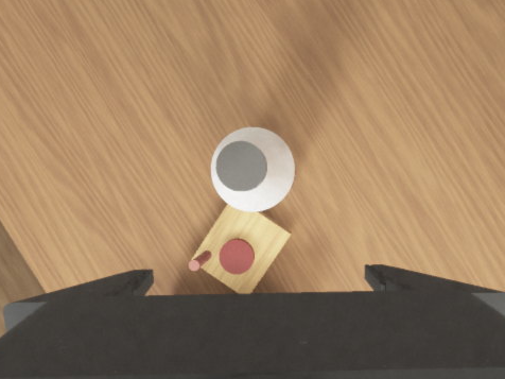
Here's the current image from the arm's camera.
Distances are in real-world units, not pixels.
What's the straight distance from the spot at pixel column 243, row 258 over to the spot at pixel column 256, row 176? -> 180 mm.
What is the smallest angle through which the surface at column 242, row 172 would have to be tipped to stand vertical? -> 90°.
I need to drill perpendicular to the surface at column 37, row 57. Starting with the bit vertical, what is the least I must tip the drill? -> 0°.
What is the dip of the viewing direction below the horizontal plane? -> 83°.
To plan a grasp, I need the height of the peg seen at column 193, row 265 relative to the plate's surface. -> 51 mm.
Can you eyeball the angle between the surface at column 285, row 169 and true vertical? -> 26°.
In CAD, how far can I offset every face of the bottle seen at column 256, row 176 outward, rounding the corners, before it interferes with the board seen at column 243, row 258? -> 6 mm.
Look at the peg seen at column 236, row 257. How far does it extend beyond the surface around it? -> 9 mm.
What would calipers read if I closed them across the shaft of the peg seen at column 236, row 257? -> 37 mm.
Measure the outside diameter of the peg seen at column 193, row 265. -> 10 mm.
